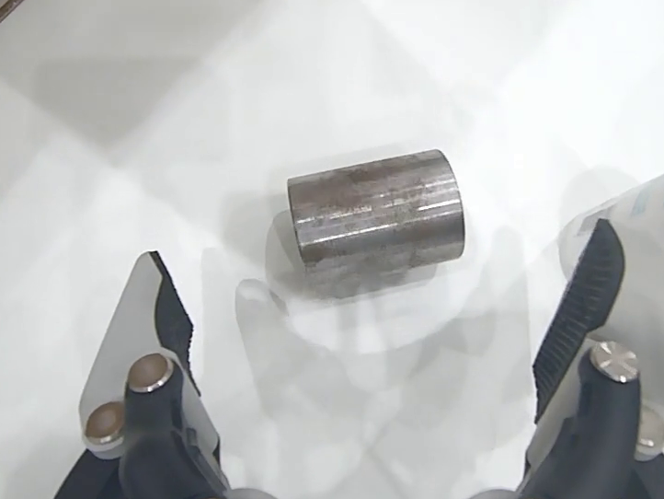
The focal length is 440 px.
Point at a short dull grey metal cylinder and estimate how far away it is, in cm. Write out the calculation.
Location: (378, 229)
Opposite edges: (295, 235), (460, 201)
Span in pixels = √((460 - 295)² + (235 - 201)²) = 168 px
Physical span ≈ 4.2 cm
Depth = focal length × physical span / span in pixels = 440 × 4.2 / 168 = 11.0 cm
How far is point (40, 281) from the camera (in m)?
0.153
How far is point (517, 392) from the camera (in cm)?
15.6
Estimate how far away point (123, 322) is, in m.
0.095
